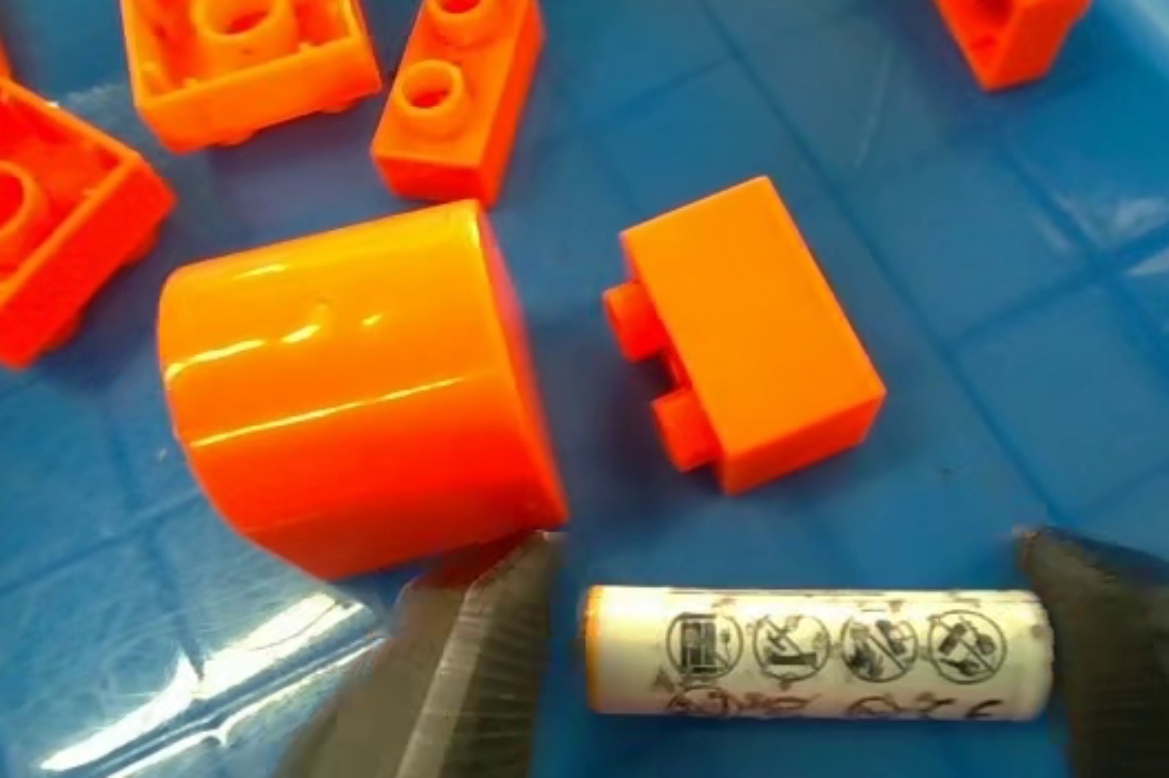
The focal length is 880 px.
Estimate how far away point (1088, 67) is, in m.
0.13
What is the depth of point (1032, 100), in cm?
12.6
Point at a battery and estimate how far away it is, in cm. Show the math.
Position in the image: (950, 657)
Opposite edges: (584, 651), (1052, 657)
Size in the image = sqrt((1052 - 584)**2 + (657 - 651)**2) = 468 px
Real size ~ 5.1 cm
Depth = focal length * real size / size in the image = 880 * 5.1 / 468 = 9.6 cm
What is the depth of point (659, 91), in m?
0.13
